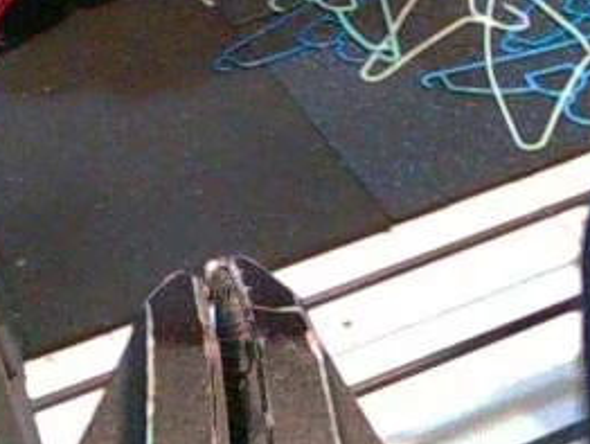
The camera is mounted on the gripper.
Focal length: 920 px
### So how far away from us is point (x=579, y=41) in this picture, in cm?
Maybe 140.3 cm.

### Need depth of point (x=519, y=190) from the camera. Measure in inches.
That's 47.4 in.

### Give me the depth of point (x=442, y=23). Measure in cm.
It's roughly 143.8 cm from the lens.

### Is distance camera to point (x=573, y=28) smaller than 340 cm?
Yes.

